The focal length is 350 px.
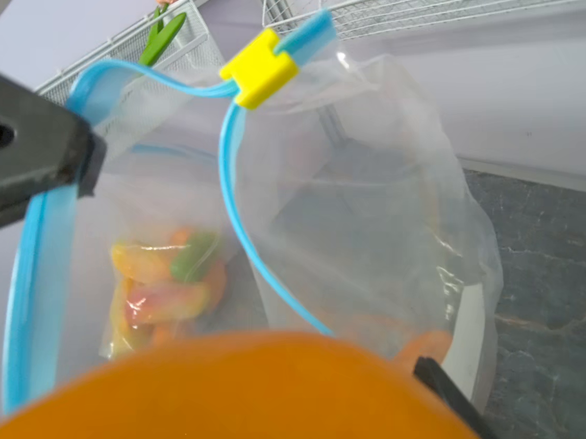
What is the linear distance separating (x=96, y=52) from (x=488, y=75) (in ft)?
1.784

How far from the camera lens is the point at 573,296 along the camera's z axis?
350 mm

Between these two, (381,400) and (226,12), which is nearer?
(381,400)

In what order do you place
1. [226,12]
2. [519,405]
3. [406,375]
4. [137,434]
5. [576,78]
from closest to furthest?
1. [137,434]
2. [406,375]
3. [519,405]
4. [576,78]
5. [226,12]

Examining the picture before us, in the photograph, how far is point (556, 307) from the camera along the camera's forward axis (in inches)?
13.82

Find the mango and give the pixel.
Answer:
(219, 423)

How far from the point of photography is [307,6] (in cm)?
57.6

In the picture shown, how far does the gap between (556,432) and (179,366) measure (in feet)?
1.175

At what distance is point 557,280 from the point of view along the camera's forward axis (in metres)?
0.365

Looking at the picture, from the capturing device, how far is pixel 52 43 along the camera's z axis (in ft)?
1.571

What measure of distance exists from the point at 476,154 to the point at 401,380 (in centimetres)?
54.1

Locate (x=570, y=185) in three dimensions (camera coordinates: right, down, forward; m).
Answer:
(0.332, -0.039, 0.424)

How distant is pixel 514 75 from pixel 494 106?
0.173 ft

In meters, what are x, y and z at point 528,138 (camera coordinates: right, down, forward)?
(0.304, -0.099, 0.451)

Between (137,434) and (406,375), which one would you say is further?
(406,375)

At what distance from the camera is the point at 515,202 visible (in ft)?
1.454

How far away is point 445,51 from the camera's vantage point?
453 mm

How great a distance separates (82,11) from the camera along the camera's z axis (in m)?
0.486
